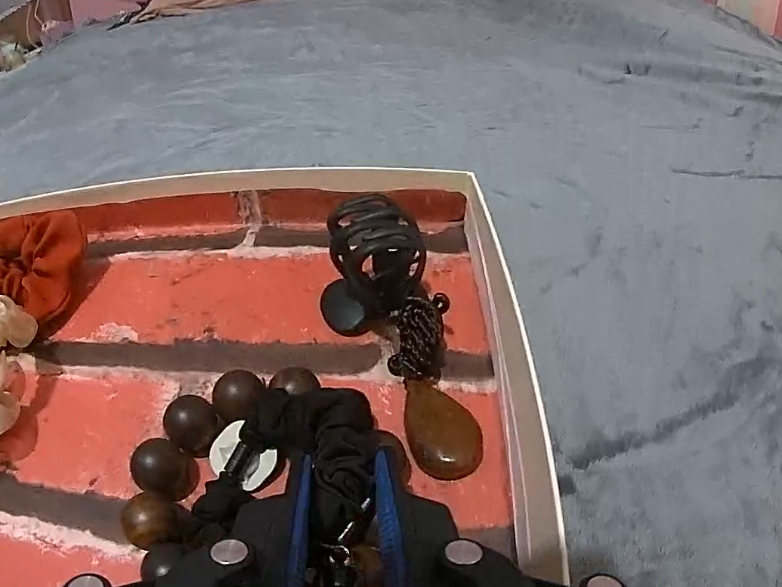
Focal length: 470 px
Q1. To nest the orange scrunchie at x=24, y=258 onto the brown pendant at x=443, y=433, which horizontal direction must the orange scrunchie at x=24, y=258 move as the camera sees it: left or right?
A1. right

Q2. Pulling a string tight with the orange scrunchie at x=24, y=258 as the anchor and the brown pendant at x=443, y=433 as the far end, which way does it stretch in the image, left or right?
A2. right

